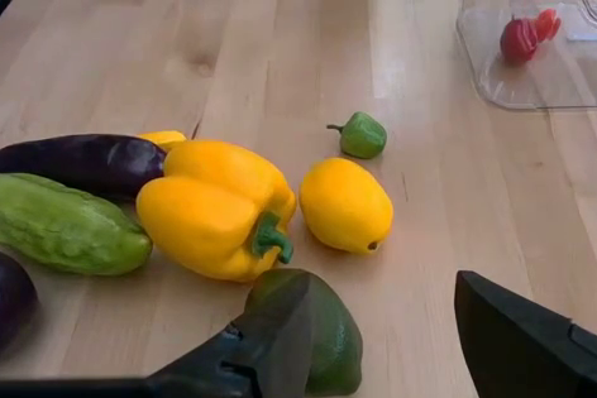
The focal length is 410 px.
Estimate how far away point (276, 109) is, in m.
0.343
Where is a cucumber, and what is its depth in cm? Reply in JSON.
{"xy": [55, 224], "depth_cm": 23.0}
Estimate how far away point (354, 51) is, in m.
0.383
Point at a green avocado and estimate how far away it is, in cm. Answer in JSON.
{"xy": [329, 331], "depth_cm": 19.7}
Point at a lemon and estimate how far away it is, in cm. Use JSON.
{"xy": [344, 204], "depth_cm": 24.1}
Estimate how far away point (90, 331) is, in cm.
24.4
